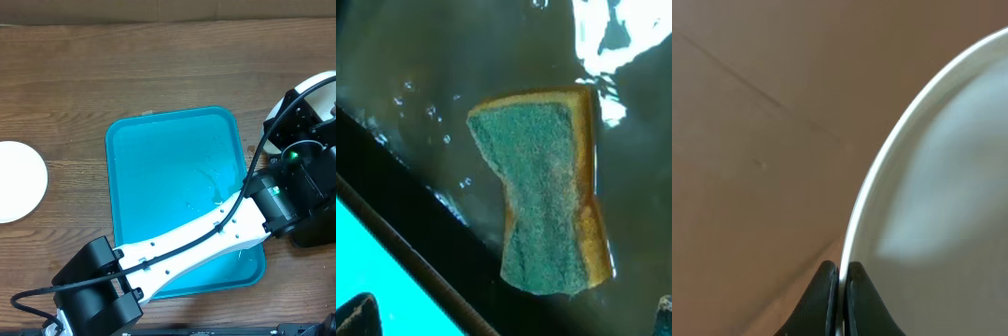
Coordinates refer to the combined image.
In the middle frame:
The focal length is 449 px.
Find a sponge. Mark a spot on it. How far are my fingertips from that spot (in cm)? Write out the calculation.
Where the fingertips would meet: pixel (514, 319), depth ≈ 9.5 cm
Sponge: pixel (547, 190), depth ≈ 20.4 cm
Forward = object depth - fingertip depth = 20.4 - 9.5 = 10.9 cm
Right of the fingertips ≈ 1.5 cm
Down from the fingertips ≈ -1.9 cm
Total distance = sqrt(forward^2 + right^2 + down^2) = sqrt(10.9^2 + 1.5^2 + (-1.9)^2) = 11.2 cm
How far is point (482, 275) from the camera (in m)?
0.24
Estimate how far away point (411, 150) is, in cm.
26.1
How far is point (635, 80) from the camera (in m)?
0.19
